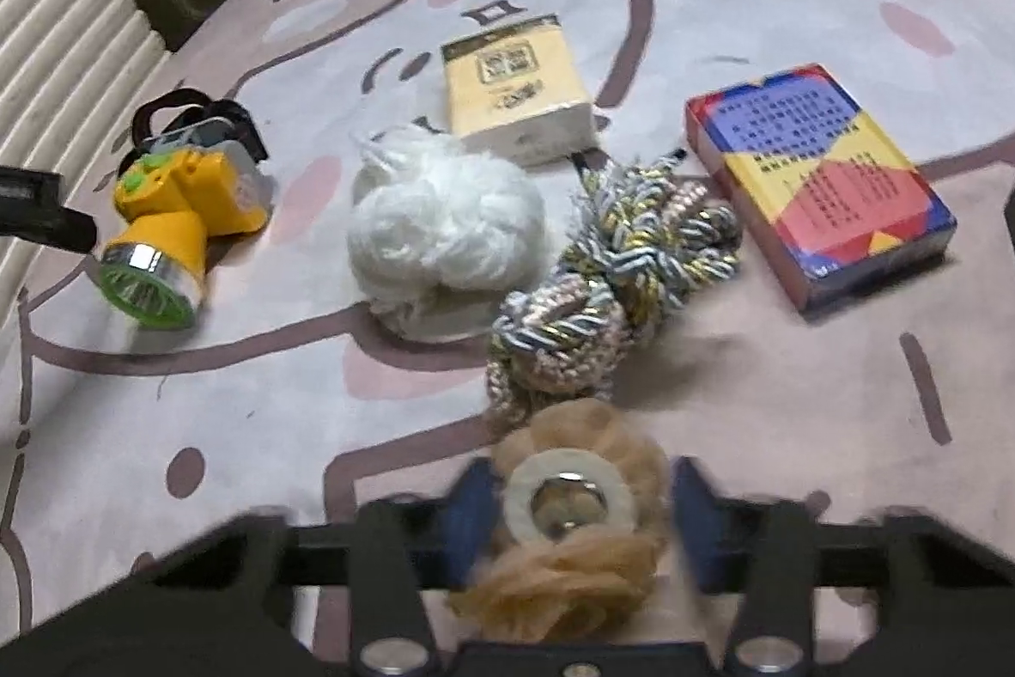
To get to the spot where the colourful card box located at x=838, y=212 is, the yellow box located at x=519, y=100 should go, by the camera's axes, 10 cm to the right, 5 cm down and 4 cm back.
Left/right direction to push the colourful card box located at x=838, y=212 to the white yarn ball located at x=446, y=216: left.
Vertical direction of the white yarn ball from the yellow box located at x=519, y=100 in the frame: down
